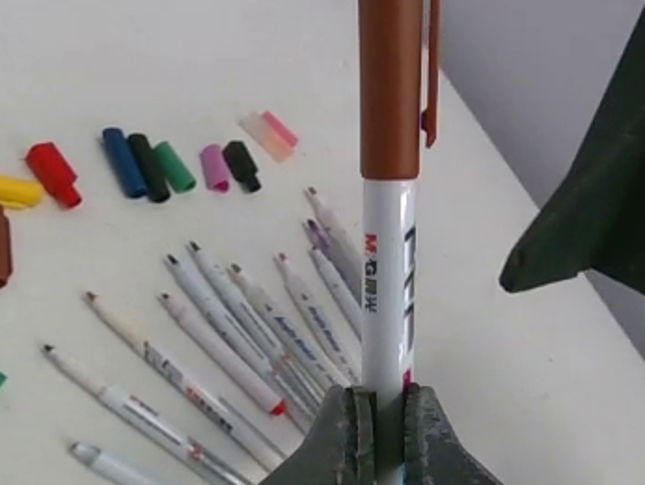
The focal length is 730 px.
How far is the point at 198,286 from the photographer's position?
398 mm

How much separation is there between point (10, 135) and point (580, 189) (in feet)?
0.96

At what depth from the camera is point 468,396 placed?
491 millimetres

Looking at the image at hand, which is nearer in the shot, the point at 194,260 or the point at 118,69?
the point at 194,260

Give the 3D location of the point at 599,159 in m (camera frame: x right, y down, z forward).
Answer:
(0.090, -0.027, 0.235)

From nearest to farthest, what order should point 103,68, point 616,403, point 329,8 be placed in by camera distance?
1. point 103,68
2. point 616,403
3. point 329,8

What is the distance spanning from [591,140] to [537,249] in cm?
4.8

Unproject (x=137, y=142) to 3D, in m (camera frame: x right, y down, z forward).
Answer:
(-0.103, -0.055, 0.430)

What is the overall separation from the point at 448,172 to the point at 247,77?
0.20m

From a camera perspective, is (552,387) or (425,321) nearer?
(425,321)

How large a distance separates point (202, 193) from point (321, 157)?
0.13 m

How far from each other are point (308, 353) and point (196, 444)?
97mm

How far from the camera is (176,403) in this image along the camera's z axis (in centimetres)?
35.3

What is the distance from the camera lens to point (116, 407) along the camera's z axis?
32.9cm

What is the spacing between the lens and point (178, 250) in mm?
413

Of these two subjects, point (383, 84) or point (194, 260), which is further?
point (194, 260)

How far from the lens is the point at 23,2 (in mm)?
459

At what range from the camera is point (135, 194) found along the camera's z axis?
16.31 inches

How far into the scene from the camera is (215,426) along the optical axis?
358 mm

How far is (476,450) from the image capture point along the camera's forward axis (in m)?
0.10

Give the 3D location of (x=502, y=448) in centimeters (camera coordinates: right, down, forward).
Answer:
(12.2, 14.0, 47.8)

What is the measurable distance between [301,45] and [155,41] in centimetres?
15.4

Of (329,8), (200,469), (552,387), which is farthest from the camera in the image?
(329,8)
